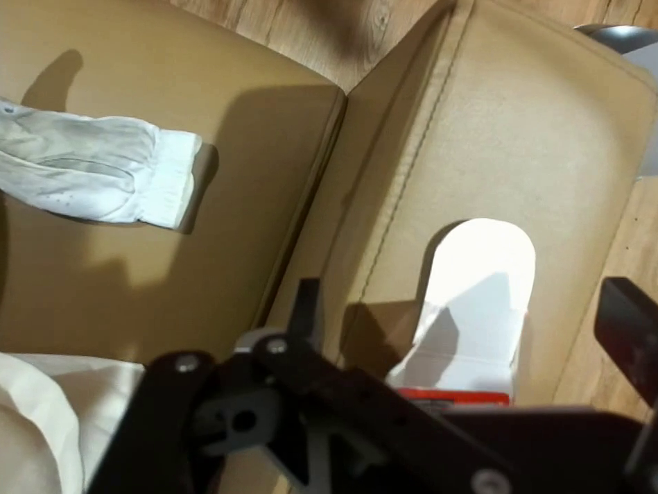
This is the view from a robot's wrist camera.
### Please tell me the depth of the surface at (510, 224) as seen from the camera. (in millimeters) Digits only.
188

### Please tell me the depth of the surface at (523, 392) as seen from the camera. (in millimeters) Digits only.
201

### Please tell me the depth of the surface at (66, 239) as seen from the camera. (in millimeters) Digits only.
384

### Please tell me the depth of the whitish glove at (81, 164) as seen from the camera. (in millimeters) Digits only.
353

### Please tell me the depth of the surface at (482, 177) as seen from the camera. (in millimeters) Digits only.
191

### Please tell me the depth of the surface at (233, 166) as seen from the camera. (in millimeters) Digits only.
405

